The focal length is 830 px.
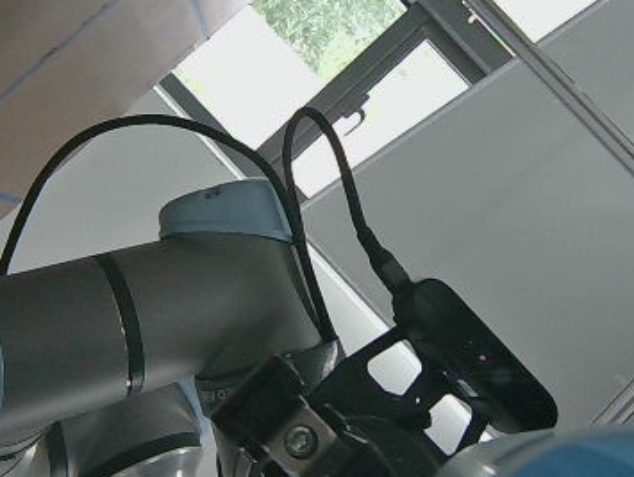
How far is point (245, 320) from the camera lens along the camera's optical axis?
47.6cm

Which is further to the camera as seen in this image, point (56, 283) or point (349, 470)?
point (56, 283)

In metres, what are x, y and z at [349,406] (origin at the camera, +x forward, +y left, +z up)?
(0.388, -0.015, -0.077)

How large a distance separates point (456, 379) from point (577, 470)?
0.487ft

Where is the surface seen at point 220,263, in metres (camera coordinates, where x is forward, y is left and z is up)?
(0.475, 0.054, -0.014)

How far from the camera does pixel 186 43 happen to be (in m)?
1.301

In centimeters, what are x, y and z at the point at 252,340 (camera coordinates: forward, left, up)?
(48.0, 3.6, -5.7)

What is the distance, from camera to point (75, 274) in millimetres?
445

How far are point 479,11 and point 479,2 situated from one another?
0.015 metres

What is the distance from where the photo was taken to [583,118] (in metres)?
1.386

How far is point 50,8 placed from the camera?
0.869 metres

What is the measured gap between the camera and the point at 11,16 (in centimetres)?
82.0

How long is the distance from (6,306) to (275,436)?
0.174 metres

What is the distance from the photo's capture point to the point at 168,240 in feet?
1.604

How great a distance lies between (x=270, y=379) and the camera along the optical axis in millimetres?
328

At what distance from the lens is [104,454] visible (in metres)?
0.655

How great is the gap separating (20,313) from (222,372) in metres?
0.119

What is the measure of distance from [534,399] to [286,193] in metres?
0.214

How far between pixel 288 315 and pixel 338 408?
110 mm
